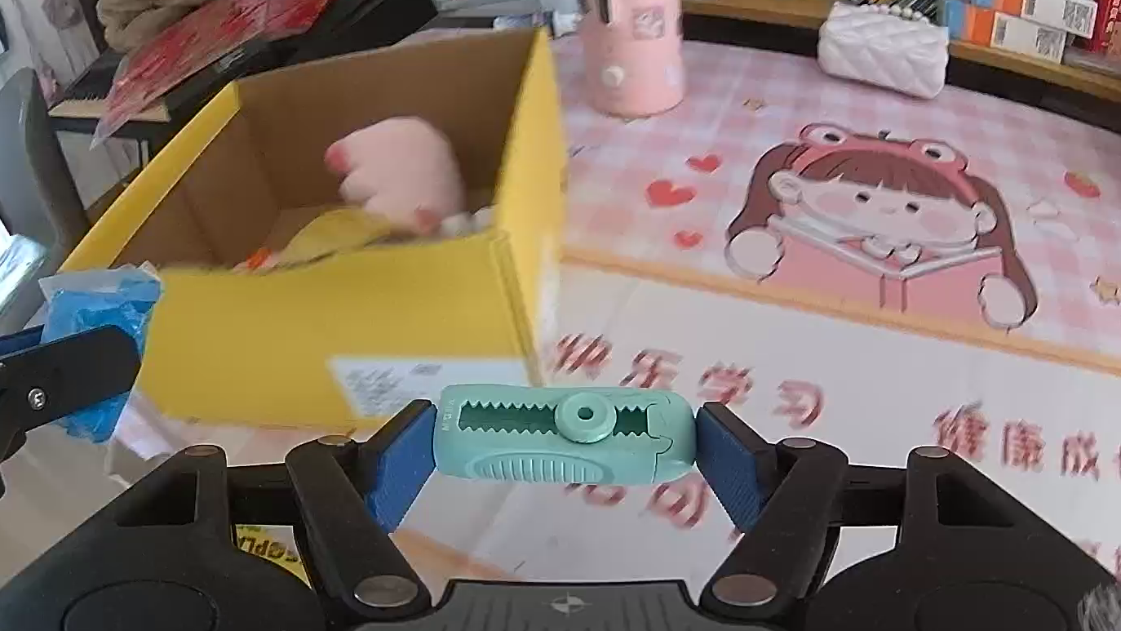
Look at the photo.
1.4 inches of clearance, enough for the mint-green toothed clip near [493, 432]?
yep
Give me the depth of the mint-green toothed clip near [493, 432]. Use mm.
It's about 125 millimetres away.
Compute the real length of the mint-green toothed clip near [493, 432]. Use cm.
It's 5.5 centimetres long.
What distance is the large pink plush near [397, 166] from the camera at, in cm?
Its depth is about 34.9 centimetres.
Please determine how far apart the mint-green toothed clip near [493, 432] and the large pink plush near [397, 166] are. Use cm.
roughly 25.7 centimetres
